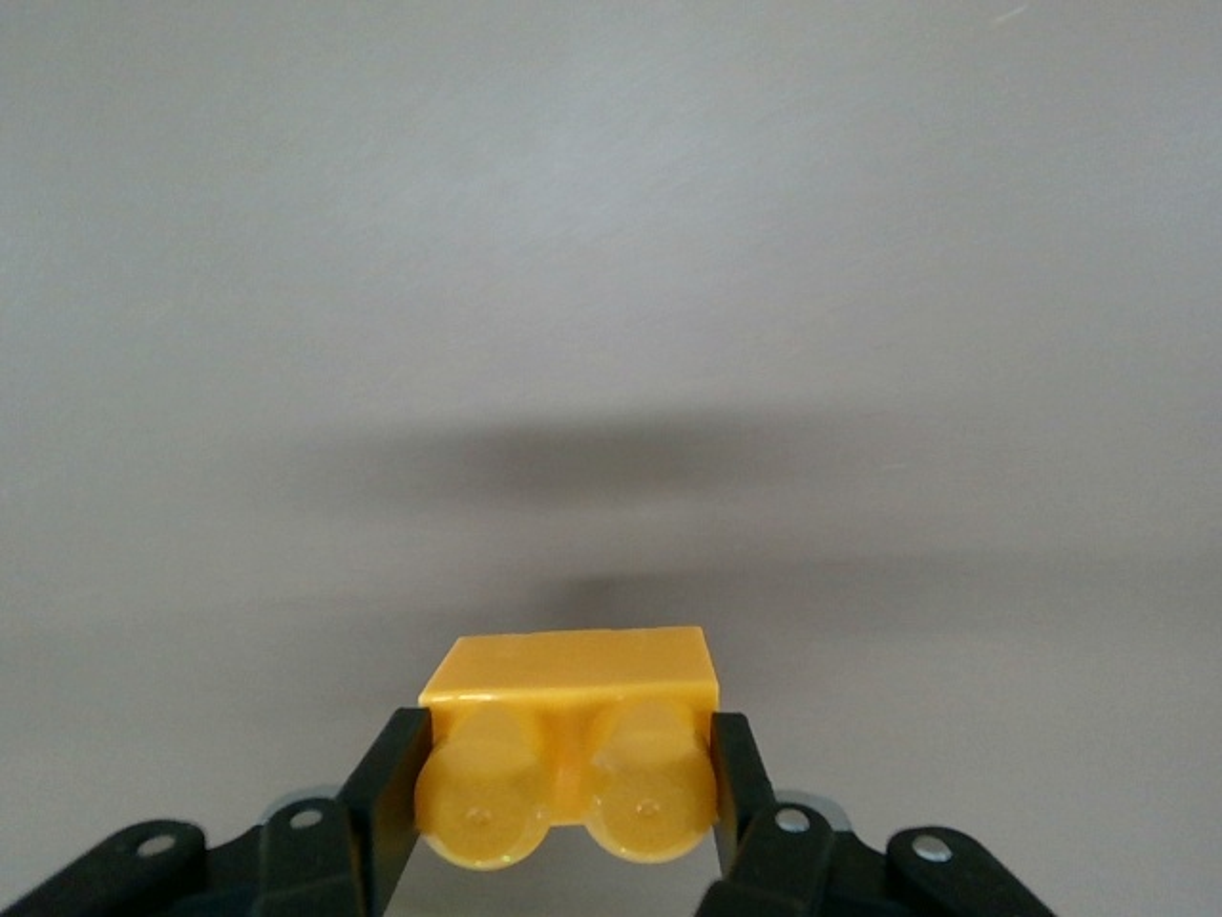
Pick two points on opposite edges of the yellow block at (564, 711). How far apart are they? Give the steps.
Real size ~ 4.3 cm
Edge pixels: (562, 633), (569, 824)
Apparent size = sqrt((569 - 562)**2 + (824 - 633)**2) = 191 px
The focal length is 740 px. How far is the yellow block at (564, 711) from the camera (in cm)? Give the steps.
Depth = focal length * real size / apparent size = 740 * 4.3 / 191 = 16.7 cm
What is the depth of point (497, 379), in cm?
26.7
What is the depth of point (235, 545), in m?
0.278
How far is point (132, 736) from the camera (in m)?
0.293
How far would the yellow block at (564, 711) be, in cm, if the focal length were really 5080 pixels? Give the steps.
Depth = focal length * real size / apparent size = 5080 * 4.3 / 191 = 114.4 cm
